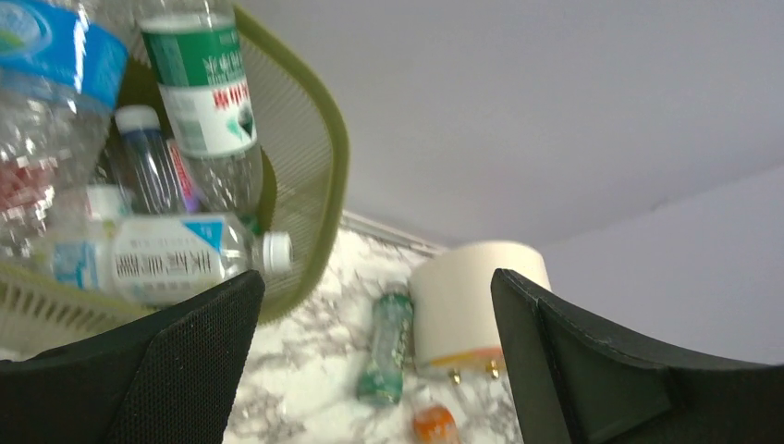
Question: In the image, to move the white cap at pixel [275, 249] to the blue-capped bottle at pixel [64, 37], is the direction down or up?
Answer: up

Question: Hey, the gripper's getting a bit close to the blue-capped bottle — which way should it scoot sideways to back off?
Answer: right

Question: So if the arm pushes the gripper 10 cm forward, do the fingertips end up past the blue-capped bottle or not? Reply YES or NO.
Answer: NO

Question: Which way along the left-right axis of the frame is the white cap at pixel [275, 249] from the hand?
Answer: left

